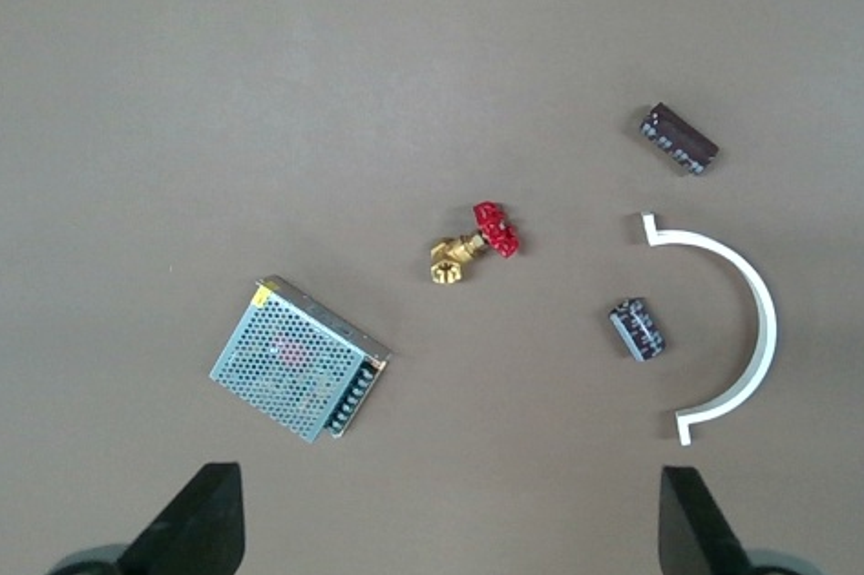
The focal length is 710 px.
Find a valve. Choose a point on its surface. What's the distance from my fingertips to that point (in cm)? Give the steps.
Where the fingertips would meet: at (450, 505), depth ≈ 16.4 cm
Valve: at (495, 234), depth ≈ 56.9 cm
Forward = object depth - fingertip depth = 56.9 - 16.4 = 40.5 cm
Right of the fingertips ≈ 1.1 cm
Down from the fingertips ≈ -6.5 cm
Total distance = √(forward² + right² + down²) = √(40.5² + 1.1² + (-6.5)²) = 41.0 cm
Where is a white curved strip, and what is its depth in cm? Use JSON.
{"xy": [735, 395], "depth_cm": 58.6}
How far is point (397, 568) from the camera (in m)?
0.659
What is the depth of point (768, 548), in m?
0.620
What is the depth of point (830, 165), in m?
0.578
